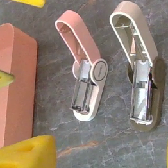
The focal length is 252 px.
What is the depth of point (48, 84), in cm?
30.9
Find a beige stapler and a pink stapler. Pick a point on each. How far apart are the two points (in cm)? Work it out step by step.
Beige stapler: at (139, 71), depth: about 22.2 cm
Pink stapler: at (84, 69), depth: about 25.8 cm
Offset in the image plane: about 5.2 cm
Depth offset = 25.8 - 22.2 = 3.6 cm
Distance = sqrt(offset in the image plane^2 + depth offset^2) = sqrt(5.2^2 + 3.6^2) = 6.3 cm
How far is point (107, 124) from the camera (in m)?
0.249
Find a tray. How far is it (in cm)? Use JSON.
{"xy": [22, 77], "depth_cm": 29.8}
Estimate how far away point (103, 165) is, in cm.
23.8
